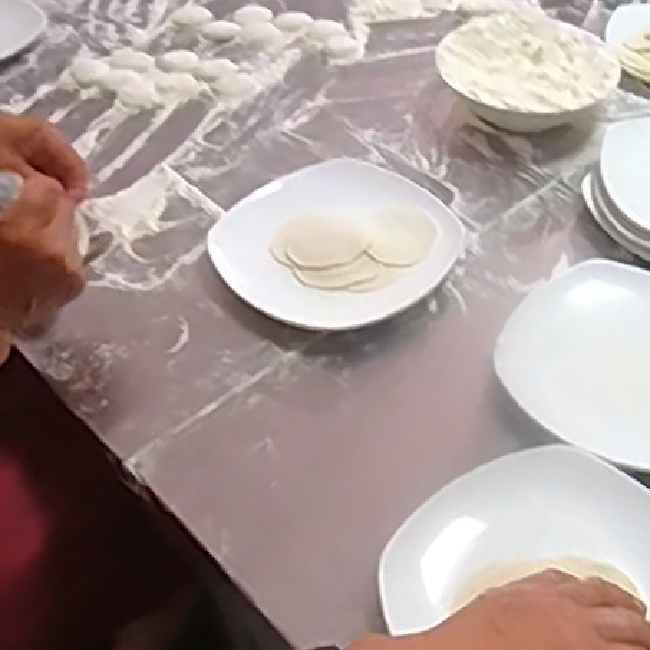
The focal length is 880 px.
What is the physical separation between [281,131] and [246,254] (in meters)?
0.189

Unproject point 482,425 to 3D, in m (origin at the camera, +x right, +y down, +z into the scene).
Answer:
(0.108, 0.068, 0.588)

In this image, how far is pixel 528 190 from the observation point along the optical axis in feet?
2.465

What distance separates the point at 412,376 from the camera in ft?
2.053

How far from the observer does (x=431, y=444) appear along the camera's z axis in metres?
0.584

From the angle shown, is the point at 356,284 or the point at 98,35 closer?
the point at 356,284

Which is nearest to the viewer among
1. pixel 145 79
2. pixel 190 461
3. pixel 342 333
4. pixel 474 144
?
pixel 190 461

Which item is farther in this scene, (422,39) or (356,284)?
(422,39)

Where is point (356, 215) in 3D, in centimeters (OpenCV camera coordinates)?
(2.8, -8.9, 71.3)

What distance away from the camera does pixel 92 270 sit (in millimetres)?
715

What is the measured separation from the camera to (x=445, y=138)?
2.650 ft

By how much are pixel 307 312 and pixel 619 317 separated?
0.750ft

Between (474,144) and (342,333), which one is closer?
(342,333)

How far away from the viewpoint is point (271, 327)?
0.664m

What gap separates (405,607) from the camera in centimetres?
48.4

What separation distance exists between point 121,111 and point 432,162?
305 mm

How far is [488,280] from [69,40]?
1.799 feet

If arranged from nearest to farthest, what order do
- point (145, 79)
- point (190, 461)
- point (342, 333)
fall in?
point (190, 461) → point (342, 333) → point (145, 79)

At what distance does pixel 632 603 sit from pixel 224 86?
63.9cm

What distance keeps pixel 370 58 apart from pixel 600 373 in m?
0.483

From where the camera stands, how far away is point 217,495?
570 mm

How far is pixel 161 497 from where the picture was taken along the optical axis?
1.880 ft

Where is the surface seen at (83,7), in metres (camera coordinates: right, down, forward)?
(-0.260, -0.352, 1.020)
